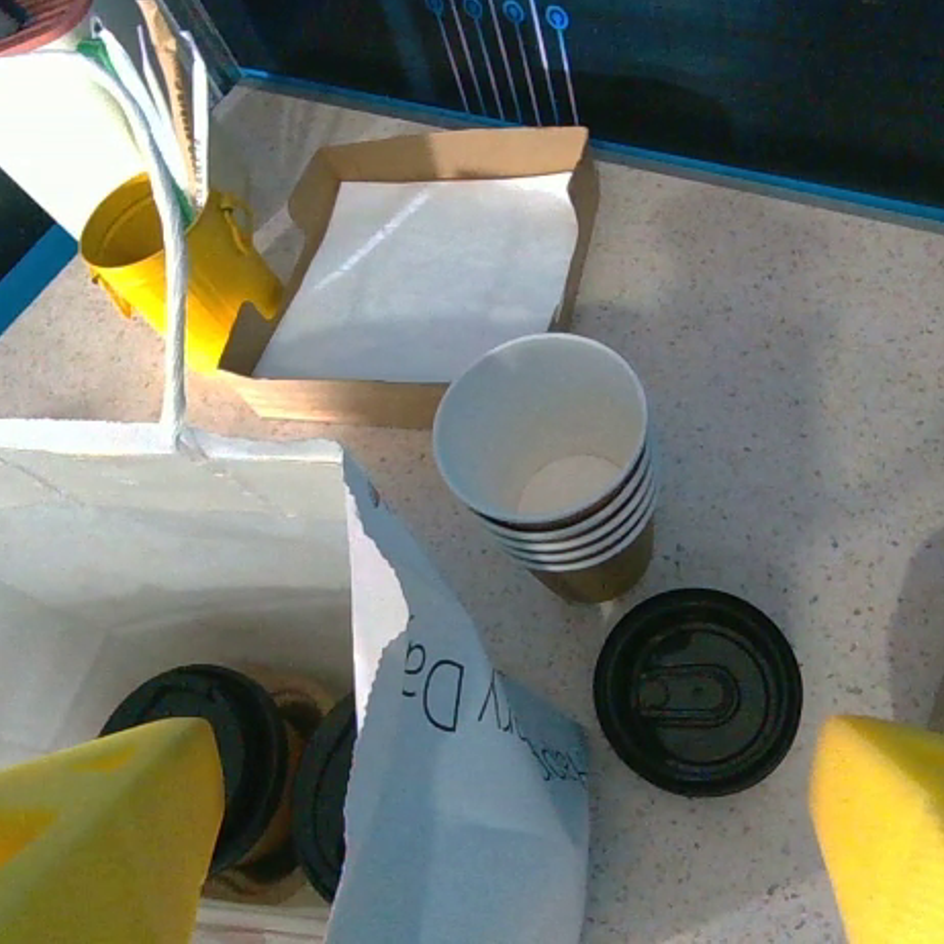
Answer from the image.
- To put the black lid at [695, 677] dead centre, is aiming the camera a bit more to the left the correct fix?
(1) no (2) yes
- (1) no
- If air were blown at the black lid at [695, 677] from the outside inward toward the photo's middle, which way would the black lid at [695, 677] be pushed, left or right?
(1) left (2) right
- (1) left
